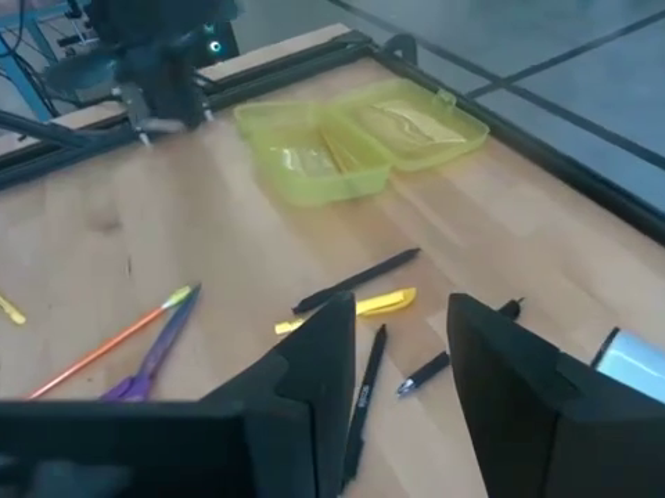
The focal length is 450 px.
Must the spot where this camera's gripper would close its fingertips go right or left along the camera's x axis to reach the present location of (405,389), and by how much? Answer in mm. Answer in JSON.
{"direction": "right", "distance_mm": 44}

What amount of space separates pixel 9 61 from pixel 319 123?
1600mm

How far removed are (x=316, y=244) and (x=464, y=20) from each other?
3.227 m

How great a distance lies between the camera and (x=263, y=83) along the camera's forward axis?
0.778 meters

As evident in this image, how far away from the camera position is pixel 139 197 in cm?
62.7

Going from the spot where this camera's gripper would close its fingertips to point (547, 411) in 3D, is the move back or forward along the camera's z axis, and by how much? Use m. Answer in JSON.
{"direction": "back", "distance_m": 0.050}

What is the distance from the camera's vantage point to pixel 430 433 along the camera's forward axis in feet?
1.130

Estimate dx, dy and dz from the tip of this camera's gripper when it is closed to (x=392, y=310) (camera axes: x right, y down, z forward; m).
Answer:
(0.041, 0.040, 0.320)

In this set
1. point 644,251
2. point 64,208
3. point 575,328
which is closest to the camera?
point 575,328

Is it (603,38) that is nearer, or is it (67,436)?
(67,436)

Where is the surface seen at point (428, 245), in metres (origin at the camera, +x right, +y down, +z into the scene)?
(0.104, -0.004, 0.480)

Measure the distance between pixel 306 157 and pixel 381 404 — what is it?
37.2cm

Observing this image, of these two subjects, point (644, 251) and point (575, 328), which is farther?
point (644, 251)

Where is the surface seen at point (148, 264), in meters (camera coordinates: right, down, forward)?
(-0.209, 0.018, 0.527)

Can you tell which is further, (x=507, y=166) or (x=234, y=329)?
(x=507, y=166)

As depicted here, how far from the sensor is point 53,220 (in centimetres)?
61.9

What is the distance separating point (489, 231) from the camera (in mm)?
478

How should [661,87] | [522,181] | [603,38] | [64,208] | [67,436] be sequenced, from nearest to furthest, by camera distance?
1. [67,436]
2. [522,181]
3. [64,208]
4. [661,87]
5. [603,38]

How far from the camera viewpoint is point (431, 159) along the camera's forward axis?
22.32 inches

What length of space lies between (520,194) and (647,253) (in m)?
0.144

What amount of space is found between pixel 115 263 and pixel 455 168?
425mm

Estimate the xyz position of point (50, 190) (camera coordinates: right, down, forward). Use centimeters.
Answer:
(-40.8, -8.6, 67.3)

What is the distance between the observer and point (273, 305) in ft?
1.505

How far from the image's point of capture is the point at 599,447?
48 millimetres

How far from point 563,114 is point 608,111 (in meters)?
0.211

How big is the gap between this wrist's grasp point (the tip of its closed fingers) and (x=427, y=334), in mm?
310

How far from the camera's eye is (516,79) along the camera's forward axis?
8.097 feet
